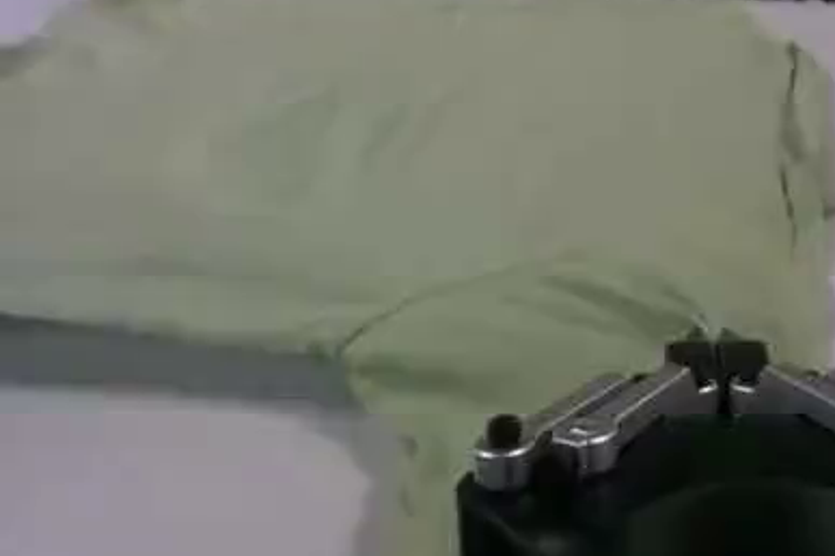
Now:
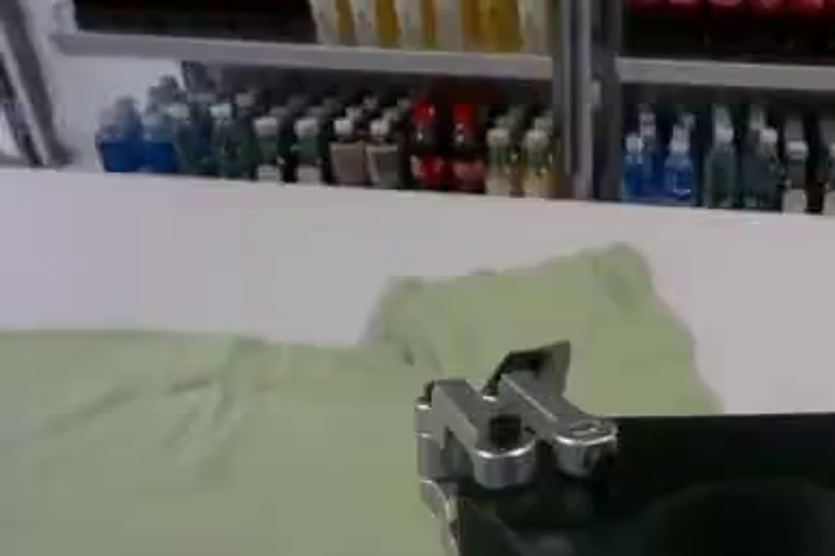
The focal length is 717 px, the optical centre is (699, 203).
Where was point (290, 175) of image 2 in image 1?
hidden
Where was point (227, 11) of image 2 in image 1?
out of view
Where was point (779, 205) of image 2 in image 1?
hidden
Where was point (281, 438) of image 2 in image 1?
[473, 115]
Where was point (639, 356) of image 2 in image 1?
[730, 81]
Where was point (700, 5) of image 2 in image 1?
out of view
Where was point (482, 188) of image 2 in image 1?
hidden
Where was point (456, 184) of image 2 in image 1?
hidden
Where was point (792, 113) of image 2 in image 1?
out of view
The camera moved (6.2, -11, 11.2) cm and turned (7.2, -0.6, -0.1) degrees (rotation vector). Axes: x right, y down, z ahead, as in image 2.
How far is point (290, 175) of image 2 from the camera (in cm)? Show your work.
Match in image 1: hidden, so can't triangulate
Depth by eye ~ 136.8 cm
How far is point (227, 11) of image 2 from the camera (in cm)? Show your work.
Match in image 1: out of view, so can't triangulate
Depth by eye ~ 125.4 cm
